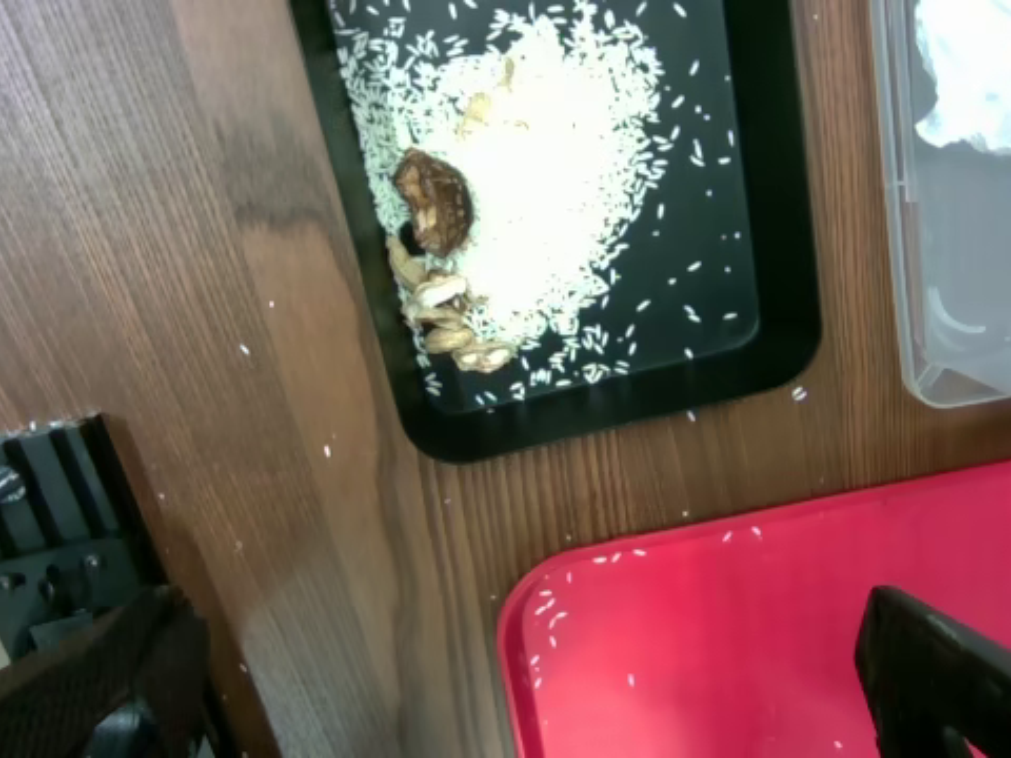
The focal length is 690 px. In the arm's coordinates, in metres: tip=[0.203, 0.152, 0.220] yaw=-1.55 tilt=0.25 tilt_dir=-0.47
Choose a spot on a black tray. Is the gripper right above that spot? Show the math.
Black tray: at (763, 127)
Spot straight below the gripper: (471, 337)
Error right in the picture ≈ 0.134 m
Error up in the picture ≈ 0.096 m
Picture right, in the arm's axes = (cos(yaw), sin(yaw)) = (cos(-1.55), sin(-1.55)) = (0.021, -1.000)
Picture up, in the arm's axes = (-sin(yaw), cos(yaw)) = (1.000, 0.021)
Move = error right · picture right + error up · picture up = 0.134 · (0.021, -1.000) + 0.096 · (1.000, 0.021) = (0.099, -0.132) m
New position = tip + move = (0.203, 0.152) + (0.099, -0.132) = (0.302, 0.020) m
Length of the move = √(0.099² + (-0.132)²) = 0.165 m
Lined up (within 0.02 m)? 0.165 ≥ 0.02, so no
